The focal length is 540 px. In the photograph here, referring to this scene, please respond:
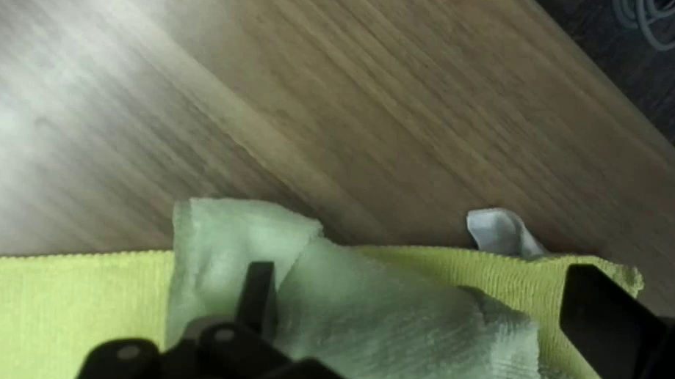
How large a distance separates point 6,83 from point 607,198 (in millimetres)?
226

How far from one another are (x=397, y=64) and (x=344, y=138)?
34 millimetres

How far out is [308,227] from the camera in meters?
0.167

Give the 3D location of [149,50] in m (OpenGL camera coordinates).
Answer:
(-0.064, 0.047, -0.182)

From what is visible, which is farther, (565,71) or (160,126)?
(565,71)

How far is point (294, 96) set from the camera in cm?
19.3

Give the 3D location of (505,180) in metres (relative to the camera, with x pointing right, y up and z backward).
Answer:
(0.065, 0.003, -0.213)

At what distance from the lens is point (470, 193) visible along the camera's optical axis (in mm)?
209

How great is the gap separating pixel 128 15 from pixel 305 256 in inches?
3.97

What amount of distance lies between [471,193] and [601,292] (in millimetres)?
74

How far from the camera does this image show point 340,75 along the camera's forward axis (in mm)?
197

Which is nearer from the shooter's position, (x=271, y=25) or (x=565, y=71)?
(x=271, y=25)

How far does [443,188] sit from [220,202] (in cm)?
8.8

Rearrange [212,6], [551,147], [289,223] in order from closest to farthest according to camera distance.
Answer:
[289,223], [212,6], [551,147]

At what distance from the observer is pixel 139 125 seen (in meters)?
0.181

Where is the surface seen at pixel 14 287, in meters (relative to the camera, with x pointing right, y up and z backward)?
(-0.103, -0.032, -0.168)

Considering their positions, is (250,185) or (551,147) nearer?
(250,185)

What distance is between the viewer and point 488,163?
0.211m

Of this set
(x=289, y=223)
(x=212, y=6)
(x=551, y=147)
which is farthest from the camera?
(x=551, y=147)

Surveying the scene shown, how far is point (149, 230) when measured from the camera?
0.597 feet

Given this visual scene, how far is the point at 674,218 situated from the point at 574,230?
0.155 ft

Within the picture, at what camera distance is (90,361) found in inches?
4.01

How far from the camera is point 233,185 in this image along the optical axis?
18.8cm
